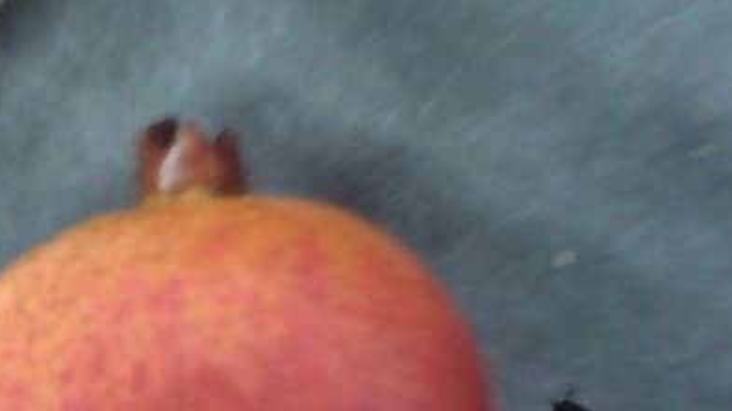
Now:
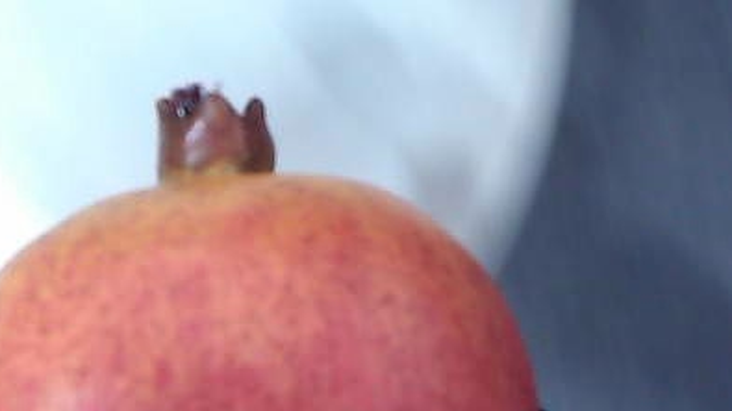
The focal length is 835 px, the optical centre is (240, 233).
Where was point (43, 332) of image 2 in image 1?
moved
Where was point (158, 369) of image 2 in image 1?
moved
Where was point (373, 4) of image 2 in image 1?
out of view
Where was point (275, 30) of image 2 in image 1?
out of view
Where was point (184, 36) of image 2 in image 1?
out of view
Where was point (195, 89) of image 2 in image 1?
moved
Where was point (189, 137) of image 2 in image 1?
moved
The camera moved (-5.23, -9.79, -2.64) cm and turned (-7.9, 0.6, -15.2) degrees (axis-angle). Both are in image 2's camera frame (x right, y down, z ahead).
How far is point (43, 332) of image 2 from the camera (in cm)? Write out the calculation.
Same point in image 1: it moved, so can't triangulate
Depth ~ 9.2 cm
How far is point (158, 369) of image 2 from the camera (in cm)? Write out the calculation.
Same point in image 1: it moved, so can't triangulate
Depth ~ 8.5 cm
